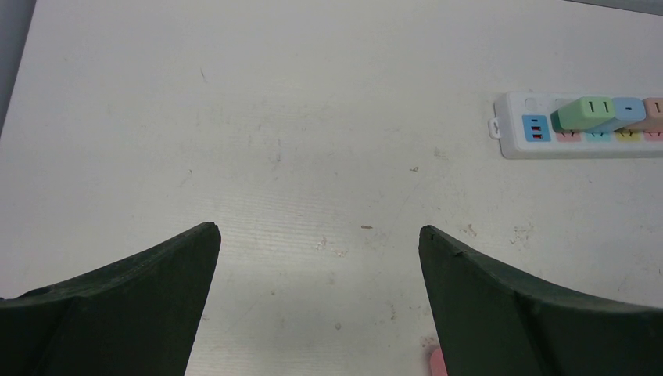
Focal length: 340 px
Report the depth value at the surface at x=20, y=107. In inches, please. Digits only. 14.2
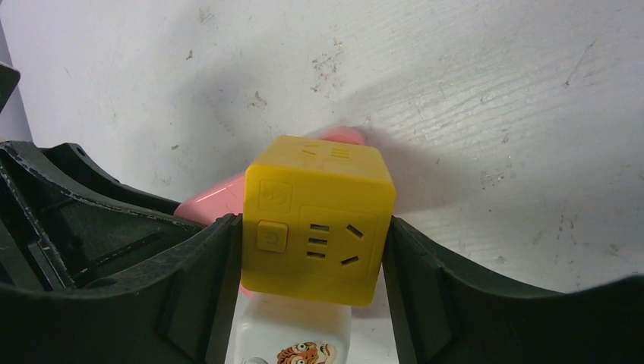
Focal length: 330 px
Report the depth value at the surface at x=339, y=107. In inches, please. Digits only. 8.9
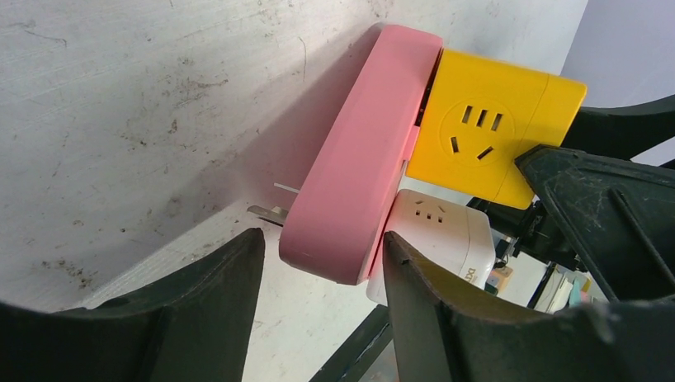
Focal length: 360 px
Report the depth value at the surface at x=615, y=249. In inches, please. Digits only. 6.1
